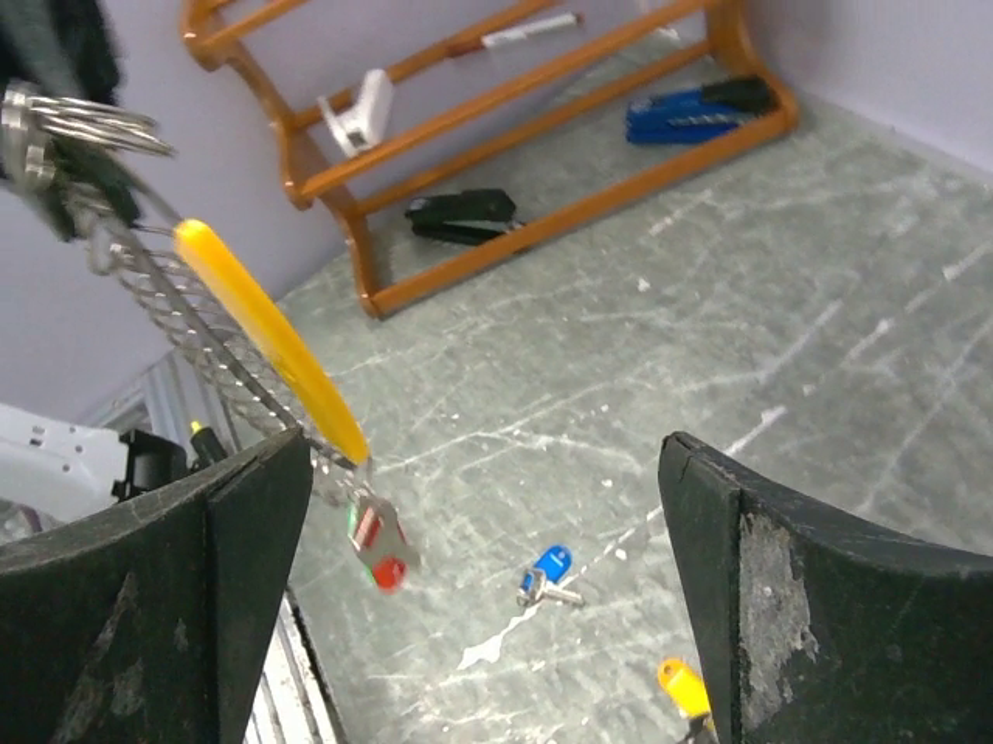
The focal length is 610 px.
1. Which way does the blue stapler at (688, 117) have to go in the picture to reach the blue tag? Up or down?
Down.
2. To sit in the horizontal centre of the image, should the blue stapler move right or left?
Left.
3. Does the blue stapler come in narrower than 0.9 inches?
No.
